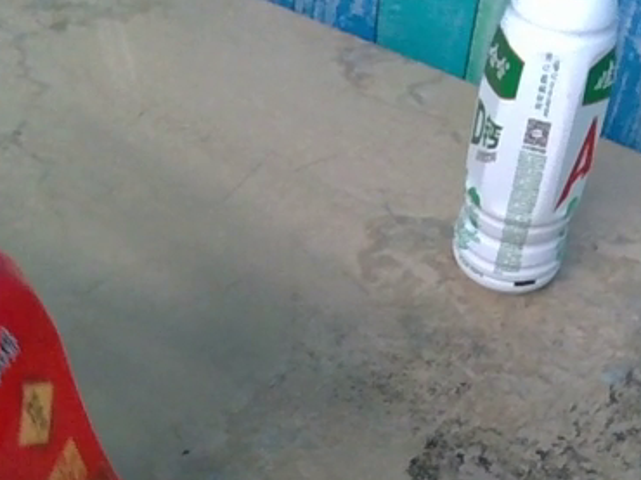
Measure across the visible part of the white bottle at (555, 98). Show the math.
Actual span ≈ 6.1 cm
Opposite edges: (483, 80), (605, 112)
Span in pixels = √((605 - 483)² + (112 - 80)²) = 126 px
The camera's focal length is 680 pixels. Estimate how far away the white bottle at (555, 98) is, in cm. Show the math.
Depth = focal length · actual span / span in pixels = 680 · 6.1 / 126 = 32.9 cm
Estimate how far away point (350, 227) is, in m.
0.434
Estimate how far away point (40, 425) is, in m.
0.153
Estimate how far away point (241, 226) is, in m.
0.427
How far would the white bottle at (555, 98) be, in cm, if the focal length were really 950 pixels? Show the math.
Depth = focal length · actual span / span in pixels = 950 · 6.1 / 126 = 46.0 cm
